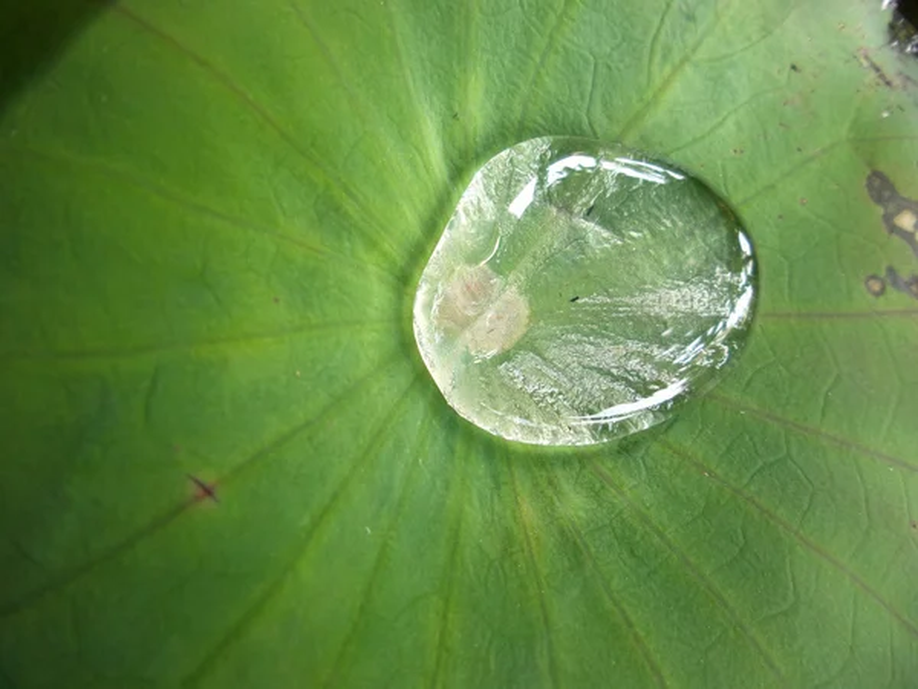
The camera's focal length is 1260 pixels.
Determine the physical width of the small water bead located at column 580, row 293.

1.1 inches

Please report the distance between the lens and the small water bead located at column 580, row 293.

4.4 inches

